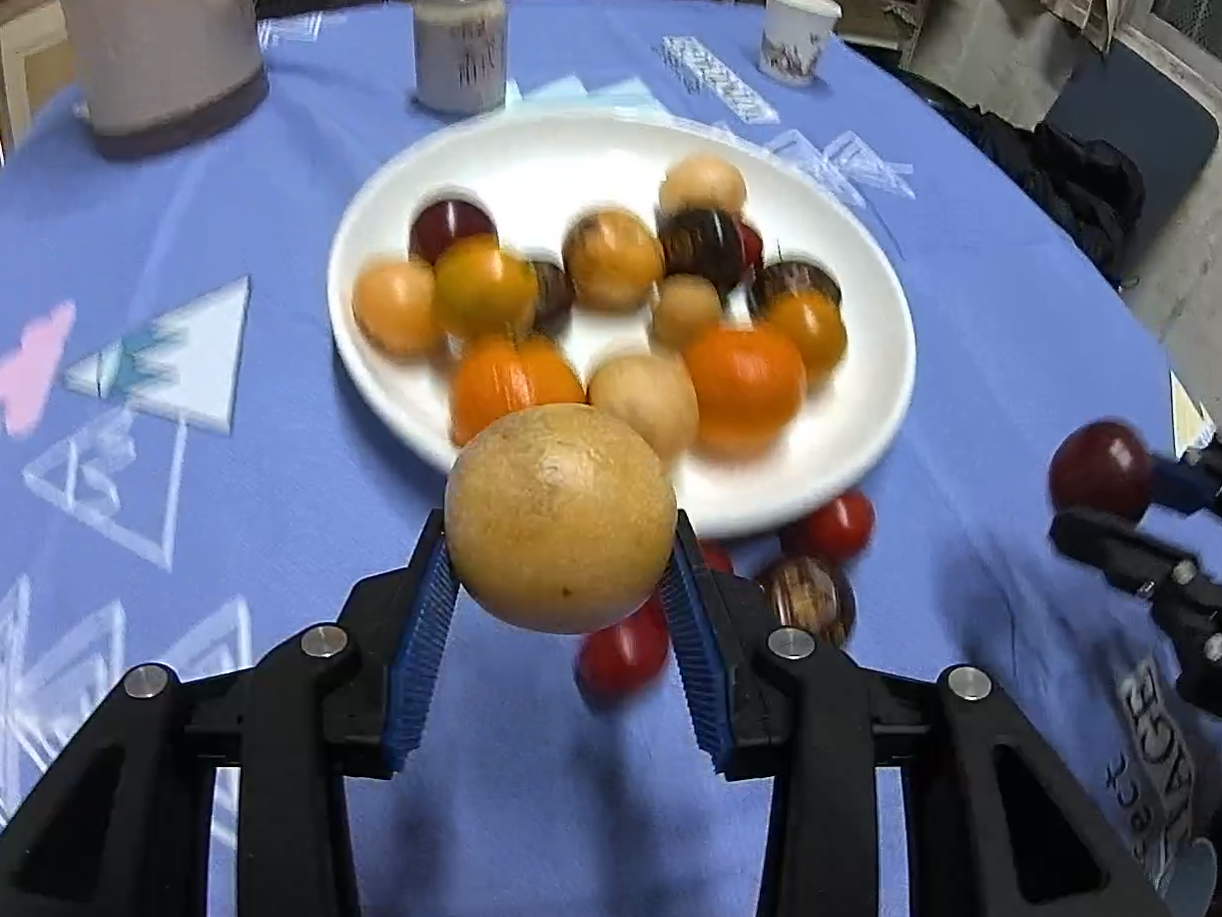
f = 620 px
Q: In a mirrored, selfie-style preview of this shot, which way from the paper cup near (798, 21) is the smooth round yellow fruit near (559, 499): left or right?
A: right
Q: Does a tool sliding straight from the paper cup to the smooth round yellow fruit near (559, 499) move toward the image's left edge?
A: yes
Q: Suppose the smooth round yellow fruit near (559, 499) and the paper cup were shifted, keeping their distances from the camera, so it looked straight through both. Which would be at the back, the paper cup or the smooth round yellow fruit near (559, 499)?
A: the paper cup
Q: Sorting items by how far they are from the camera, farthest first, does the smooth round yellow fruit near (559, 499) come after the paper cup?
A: yes
